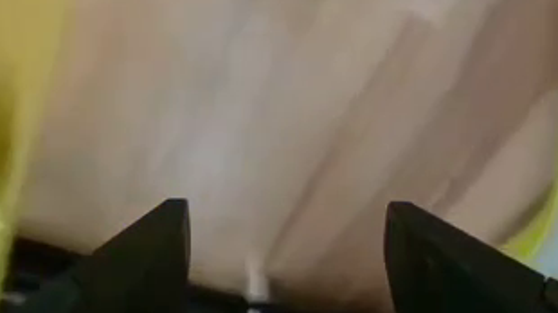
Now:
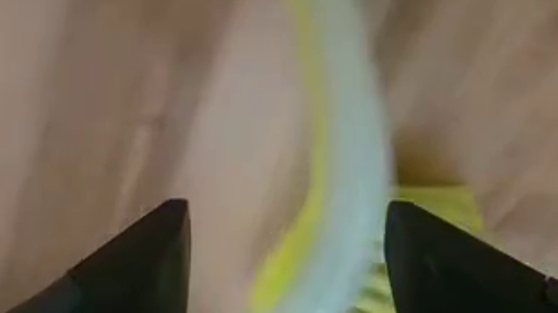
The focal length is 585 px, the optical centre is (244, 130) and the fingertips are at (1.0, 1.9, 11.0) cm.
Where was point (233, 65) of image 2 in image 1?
[508, 150]
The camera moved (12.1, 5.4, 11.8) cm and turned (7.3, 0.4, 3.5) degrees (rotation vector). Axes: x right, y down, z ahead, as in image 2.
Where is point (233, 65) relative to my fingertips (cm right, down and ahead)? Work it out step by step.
Match in image 1: (508, 150)
Lens distortion: small
Without the rotation = (508, 150) rotated by (-7.3, -0.4, -3.5) degrees = (509, 209)
Shift in x = 509 - 233 = 276 px
Pixels from centre = 509 - 244 = 265 px
Depth = (focal length * move right - pixels from centre * move ahead) / shift = (585 * 12.1 - 265 * 11.8) / 276 = (7078.5 - 3127) / 276 = 3951.5 / 276 = 14.3 cm
Right of the camera = (x - centre x) * depth / focal length = (233 - 244) * 14.3 / 585 = -0.3 cm
Down from the camera = (y - centre y) * depth / focal length = (65 - 130) * 14.3 / 585 = -1.6 cm
From the fingertips = (right, down, depth) - fingertips = (-0.3, -1.6, 14.3) - (1.0, 1.9, 11.0) = (-1.3, -3.5, 3.3) cm
Between the fingers? no
